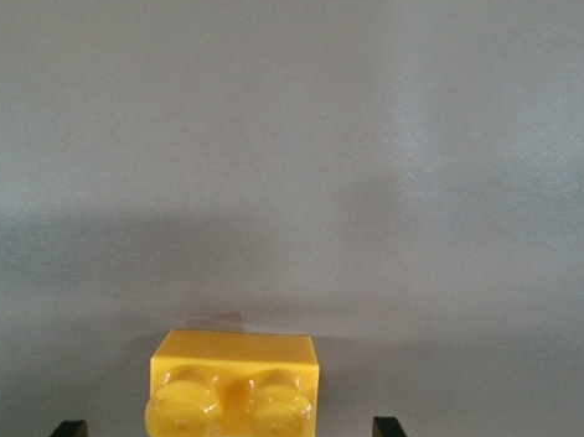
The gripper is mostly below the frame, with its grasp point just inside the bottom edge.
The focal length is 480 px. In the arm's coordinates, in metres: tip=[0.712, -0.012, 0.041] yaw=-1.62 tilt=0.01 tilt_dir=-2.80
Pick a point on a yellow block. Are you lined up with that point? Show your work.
Yellow block: at (234, 391)
Spot straight below the gripper: (234, 415)
Error right in the picture ≈ 0.000 m
Error up in the picture ≈ 0.007 m
Picture right, in the arm's axes = (cos(yaw), sin(yaw)) = (cos(-1.62), sin(-1.62)) = (-0.049, -0.999)
Picture up, in the arm's axes = (-sin(yaw), cos(yaw)) = (0.999, -0.049)
Move = error right × picture right + error up × picture up = 0.000 × (-0.049, -0.999) + 0.007 × (0.999, -0.049) = (0.007, 0.000) m
New position = tip + move = (0.712, -0.012) + (0.007, 0.000) = (0.719, -0.012) m
Distance to move = √(0.007² + 0.000²) = 0.007 m
Lined up (within 0.02 m)? 0.007 < 0.02, so yes
